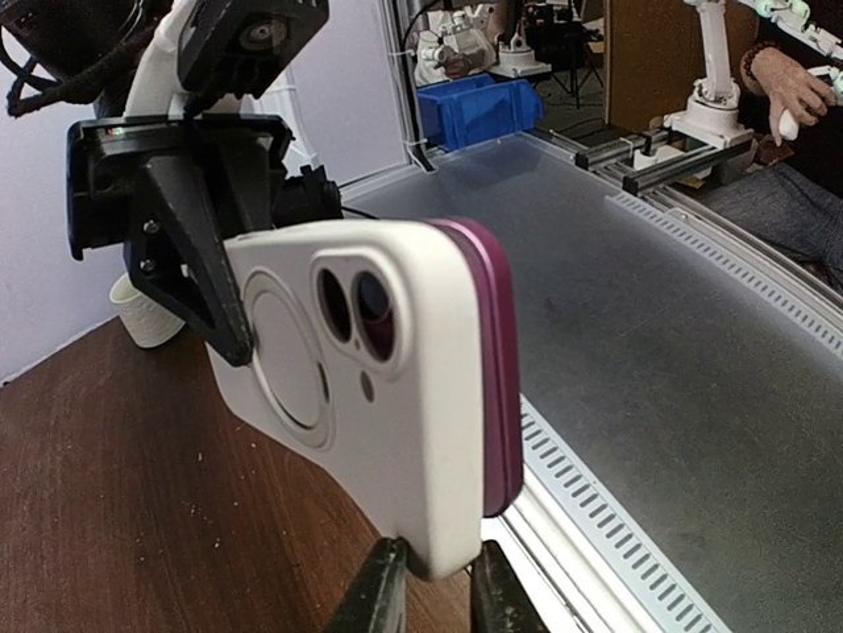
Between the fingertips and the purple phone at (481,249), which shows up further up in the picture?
The purple phone at (481,249).
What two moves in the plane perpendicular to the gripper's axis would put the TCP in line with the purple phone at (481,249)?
0.007m to the right, 0.067m up.
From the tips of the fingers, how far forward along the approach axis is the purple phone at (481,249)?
0.015m.
